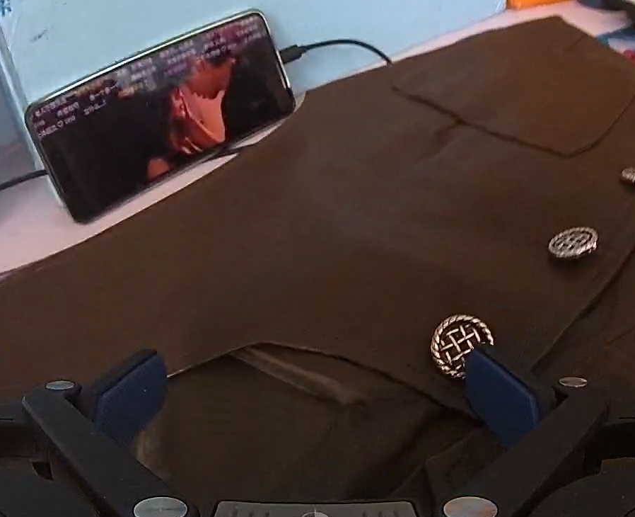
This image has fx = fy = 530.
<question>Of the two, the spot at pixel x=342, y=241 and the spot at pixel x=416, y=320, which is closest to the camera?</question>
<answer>the spot at pixel x=416, y=320</answer>
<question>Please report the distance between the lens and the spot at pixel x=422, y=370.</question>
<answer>155 millimetres</answer>
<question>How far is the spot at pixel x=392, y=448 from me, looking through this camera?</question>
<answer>142 millimetres</answer>
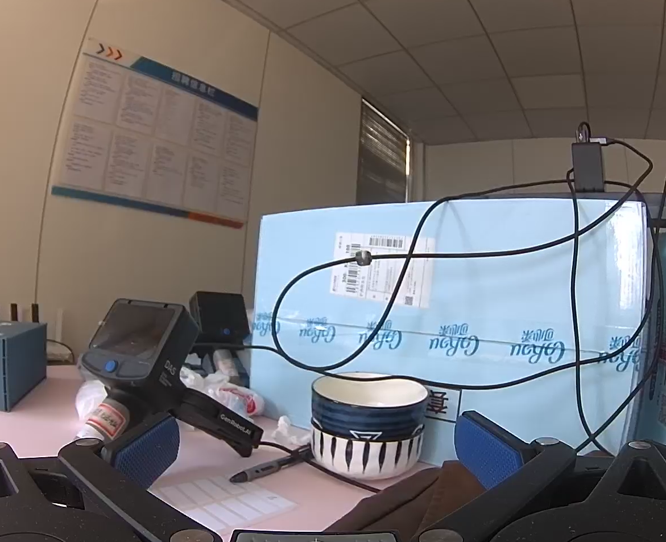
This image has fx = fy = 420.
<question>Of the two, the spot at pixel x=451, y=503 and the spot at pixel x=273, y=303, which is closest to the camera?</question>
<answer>the spot at pixel x=451, y=503</answer>
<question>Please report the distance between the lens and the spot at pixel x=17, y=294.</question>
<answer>1312 millimetres</answer>
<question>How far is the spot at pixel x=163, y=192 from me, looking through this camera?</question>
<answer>1896 millimetres</answer>
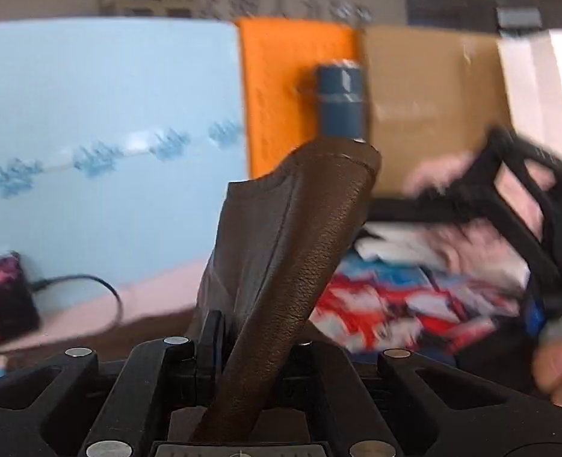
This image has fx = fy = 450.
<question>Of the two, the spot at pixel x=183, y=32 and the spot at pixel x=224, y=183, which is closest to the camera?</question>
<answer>the spot at pixel x=183, y=32</answer>
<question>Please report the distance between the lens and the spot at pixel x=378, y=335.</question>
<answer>334 millimetres</answer>
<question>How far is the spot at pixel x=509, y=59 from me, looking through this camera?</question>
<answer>588 millimetres</answer>
